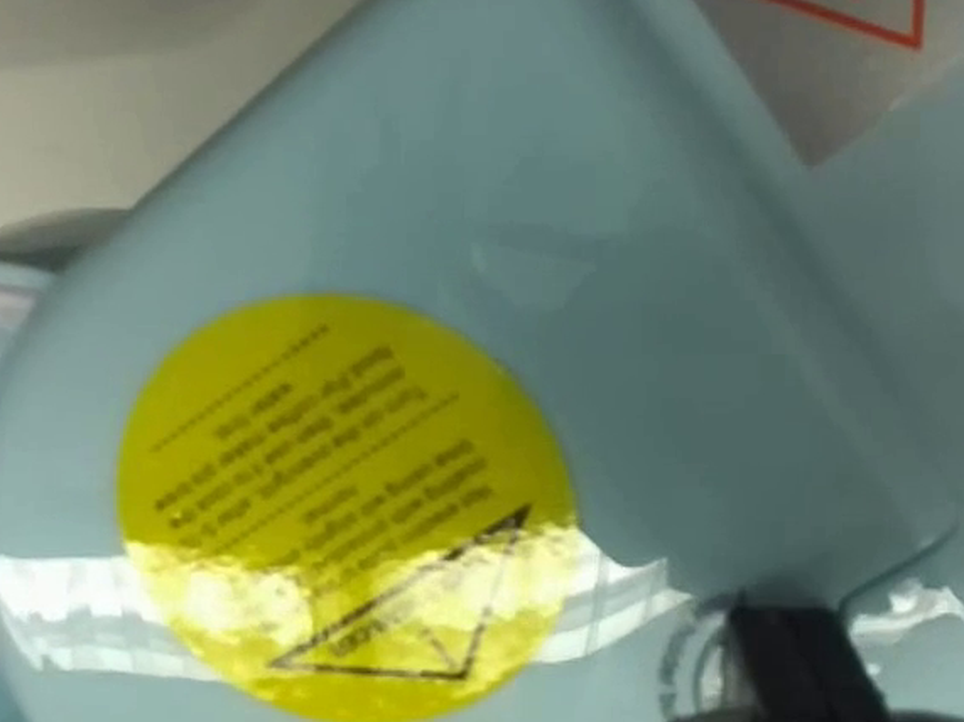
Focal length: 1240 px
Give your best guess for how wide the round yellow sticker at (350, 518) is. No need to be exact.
I'd say 7 cm.
